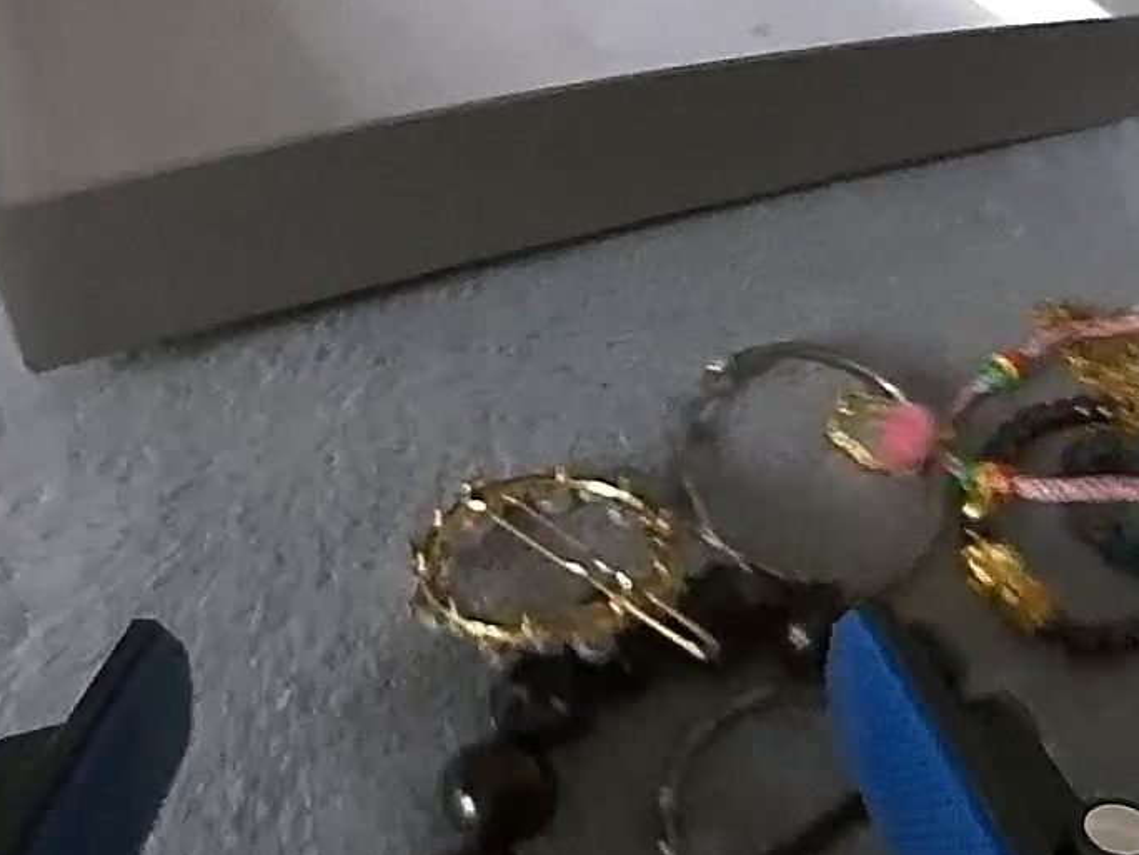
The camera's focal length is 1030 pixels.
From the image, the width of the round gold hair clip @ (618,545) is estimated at 40mm.
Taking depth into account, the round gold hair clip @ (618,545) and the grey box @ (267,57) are 152mm apart.
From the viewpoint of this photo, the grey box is 236mm away.
